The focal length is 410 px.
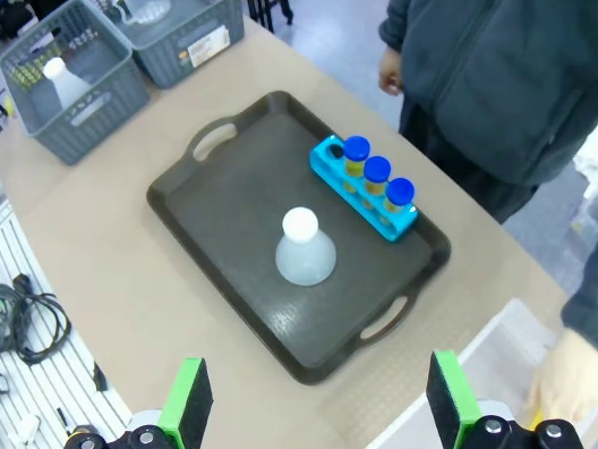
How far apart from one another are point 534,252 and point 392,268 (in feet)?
3.90

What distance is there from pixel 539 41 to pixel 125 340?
689 millimetres

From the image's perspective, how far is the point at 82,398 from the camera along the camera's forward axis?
65.5cm

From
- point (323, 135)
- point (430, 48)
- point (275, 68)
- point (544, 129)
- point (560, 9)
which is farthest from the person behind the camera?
point (275, 68)

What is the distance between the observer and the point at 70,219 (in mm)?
637

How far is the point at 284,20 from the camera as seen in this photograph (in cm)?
198.6

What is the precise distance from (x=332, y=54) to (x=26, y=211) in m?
1.60

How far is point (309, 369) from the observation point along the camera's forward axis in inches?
20.61

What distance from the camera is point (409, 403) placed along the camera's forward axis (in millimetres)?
504

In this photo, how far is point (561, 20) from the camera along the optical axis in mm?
361

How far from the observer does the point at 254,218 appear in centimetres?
60.9

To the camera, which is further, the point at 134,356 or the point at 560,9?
the point at 134,356

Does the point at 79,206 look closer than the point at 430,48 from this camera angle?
No

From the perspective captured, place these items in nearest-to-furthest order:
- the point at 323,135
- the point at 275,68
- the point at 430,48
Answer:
the point at 430,48
the point at 323,135
the point at 275,68

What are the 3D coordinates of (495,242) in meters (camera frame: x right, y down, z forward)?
(0.298, 0.024, 0.576)

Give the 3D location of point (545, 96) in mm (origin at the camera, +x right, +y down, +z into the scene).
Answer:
(311, -167, 442)

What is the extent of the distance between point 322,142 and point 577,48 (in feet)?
1.33

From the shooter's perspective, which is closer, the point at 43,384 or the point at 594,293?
the point at 594,293

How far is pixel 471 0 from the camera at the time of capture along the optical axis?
1.458 ft

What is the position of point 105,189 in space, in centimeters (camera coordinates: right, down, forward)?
(-33.0, -6.2, 65.2)

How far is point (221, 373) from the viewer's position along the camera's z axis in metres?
0.54

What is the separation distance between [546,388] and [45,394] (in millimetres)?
852

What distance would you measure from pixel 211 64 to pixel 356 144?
0.38m
